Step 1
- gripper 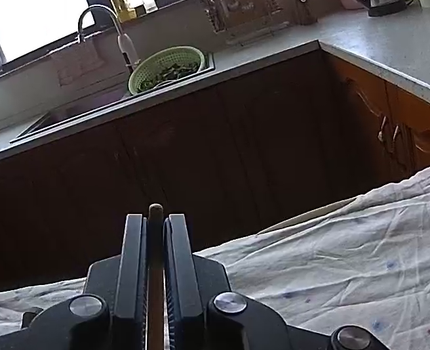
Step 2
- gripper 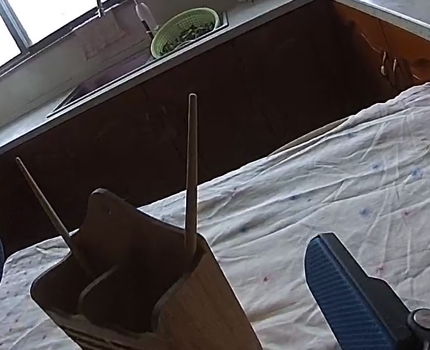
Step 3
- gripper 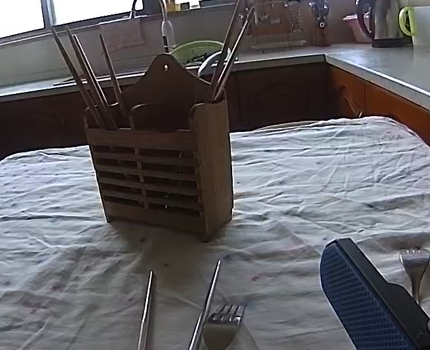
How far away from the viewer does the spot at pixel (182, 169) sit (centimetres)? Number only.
39

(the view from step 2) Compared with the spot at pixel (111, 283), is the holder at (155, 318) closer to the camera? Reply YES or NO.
YES

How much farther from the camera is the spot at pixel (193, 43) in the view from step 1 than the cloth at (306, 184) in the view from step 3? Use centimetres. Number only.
119

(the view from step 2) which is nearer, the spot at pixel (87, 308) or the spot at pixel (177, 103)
spot at pixel (87, 308)

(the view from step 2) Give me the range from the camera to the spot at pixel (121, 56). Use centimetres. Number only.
185

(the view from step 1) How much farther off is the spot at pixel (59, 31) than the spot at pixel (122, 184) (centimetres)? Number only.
49

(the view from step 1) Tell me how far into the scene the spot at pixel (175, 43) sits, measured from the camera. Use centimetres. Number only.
170

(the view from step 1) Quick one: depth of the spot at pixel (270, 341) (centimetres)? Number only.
7

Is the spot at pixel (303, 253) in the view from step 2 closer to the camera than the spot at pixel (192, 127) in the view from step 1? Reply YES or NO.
YES

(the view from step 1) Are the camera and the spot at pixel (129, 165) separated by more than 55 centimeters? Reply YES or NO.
YES

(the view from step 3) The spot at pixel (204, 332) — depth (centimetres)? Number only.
27

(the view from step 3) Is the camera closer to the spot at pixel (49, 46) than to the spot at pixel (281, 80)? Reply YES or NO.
NO

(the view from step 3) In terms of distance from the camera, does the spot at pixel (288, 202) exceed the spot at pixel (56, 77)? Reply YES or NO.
NO

